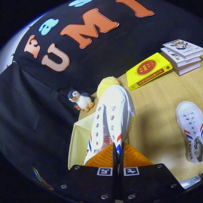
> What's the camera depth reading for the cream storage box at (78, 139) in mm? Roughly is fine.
Roughly 373 mm from the viewpoint.
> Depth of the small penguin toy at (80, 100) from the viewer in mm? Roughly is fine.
Close to 718 mm.
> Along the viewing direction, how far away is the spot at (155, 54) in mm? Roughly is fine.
The depth is 434 mm.
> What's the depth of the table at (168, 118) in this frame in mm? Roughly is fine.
About 261 mm.
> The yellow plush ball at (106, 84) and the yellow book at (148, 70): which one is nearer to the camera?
The yellow book, I think.
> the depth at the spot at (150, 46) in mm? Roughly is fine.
That's 503 mm.
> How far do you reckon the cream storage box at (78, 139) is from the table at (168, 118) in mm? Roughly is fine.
They're about 382 mm apart.
